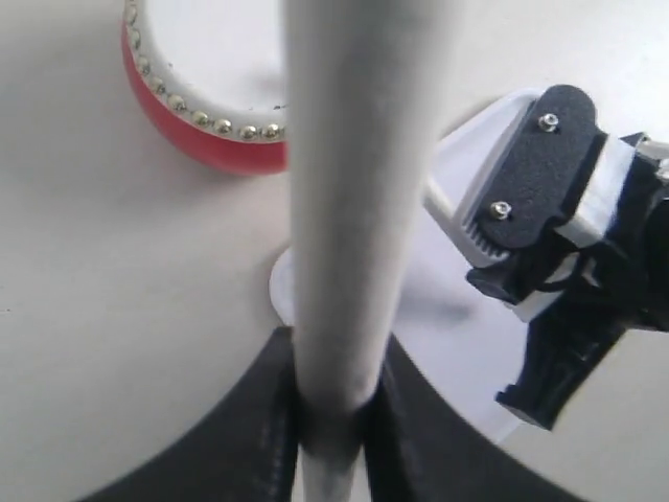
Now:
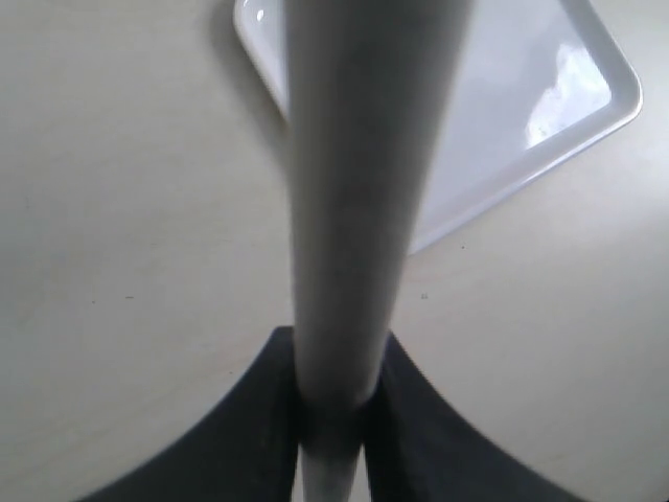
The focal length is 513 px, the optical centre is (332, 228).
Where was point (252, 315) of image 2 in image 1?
out of view
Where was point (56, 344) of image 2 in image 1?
out of view
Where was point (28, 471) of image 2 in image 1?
out of view
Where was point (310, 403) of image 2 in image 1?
on the gripper
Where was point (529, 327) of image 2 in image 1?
out of view
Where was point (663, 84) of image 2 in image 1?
out of view
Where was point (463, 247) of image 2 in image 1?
hidden
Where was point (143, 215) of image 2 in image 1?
hidden
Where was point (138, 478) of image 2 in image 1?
on the gripper
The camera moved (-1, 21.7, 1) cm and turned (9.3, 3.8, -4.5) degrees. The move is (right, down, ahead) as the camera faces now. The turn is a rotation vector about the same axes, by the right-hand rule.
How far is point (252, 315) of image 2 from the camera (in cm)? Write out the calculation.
Match in image 1: out of view, so can't triangulate
Estimated depth ≈ 29.1 cm
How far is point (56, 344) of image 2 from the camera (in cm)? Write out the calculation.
Match in image 1: out of view, so can't triangulate
Estimated depth ≈ 26.2 cm
